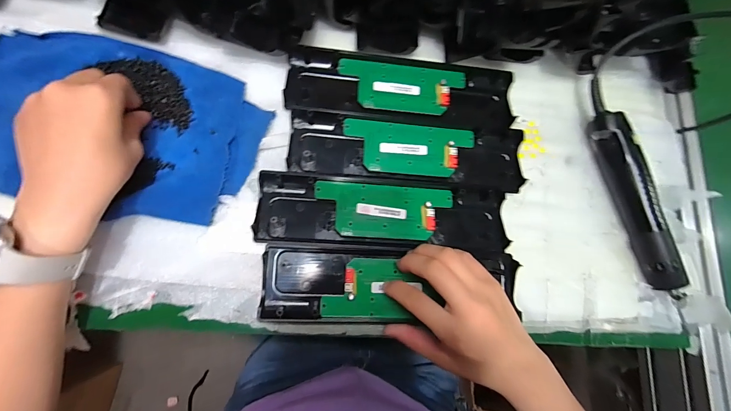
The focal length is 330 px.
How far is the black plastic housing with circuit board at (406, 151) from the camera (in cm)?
34.1
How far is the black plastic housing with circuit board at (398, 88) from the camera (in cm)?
35.9
